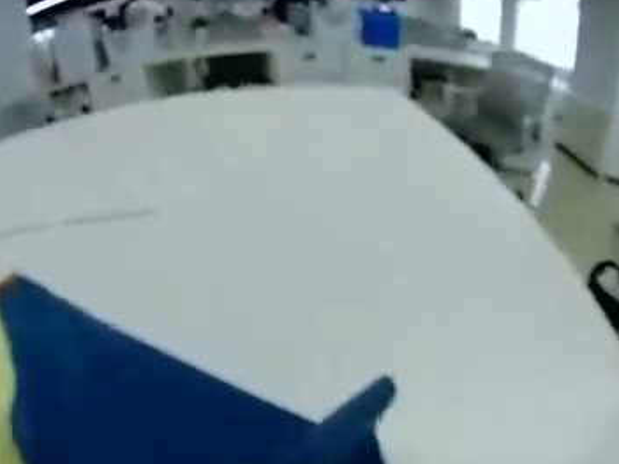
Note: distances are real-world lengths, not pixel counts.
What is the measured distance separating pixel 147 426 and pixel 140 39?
2.31m

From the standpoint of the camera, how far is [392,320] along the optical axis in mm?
265

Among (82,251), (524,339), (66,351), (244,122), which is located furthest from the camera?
(244,122)

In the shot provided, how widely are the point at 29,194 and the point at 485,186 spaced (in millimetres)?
681

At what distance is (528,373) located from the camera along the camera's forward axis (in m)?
0.23

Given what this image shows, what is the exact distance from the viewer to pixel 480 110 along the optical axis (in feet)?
6.86

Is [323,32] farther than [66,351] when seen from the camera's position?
Yes

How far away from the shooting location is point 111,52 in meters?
1.83

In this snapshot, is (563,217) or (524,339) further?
(563,217)

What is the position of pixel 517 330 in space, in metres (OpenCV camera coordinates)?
(0.171, 0.070, 0.259)

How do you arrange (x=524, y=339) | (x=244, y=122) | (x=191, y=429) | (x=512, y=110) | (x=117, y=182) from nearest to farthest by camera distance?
(x=191, y=429)
(x=524, y=339)
(x=117, y=182)
(x=244, y=122)
(x=512, y=110)

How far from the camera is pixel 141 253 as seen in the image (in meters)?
0.33

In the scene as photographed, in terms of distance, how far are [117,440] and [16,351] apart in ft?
0.43

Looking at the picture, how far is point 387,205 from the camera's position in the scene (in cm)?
40.4

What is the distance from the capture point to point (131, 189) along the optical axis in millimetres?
445

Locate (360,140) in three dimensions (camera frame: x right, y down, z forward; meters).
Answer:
(0.083, -0.147, 0.576)

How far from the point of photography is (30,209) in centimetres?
42.6

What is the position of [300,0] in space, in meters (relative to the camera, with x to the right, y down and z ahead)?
(0.015, -3.437, 4.705)

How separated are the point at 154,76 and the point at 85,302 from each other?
7.054 ft

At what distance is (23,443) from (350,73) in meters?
2.25

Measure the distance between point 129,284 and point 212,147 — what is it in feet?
1.03

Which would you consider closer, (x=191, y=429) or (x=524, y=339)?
(x=191, y=429)

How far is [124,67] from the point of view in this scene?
184.1 centimetres
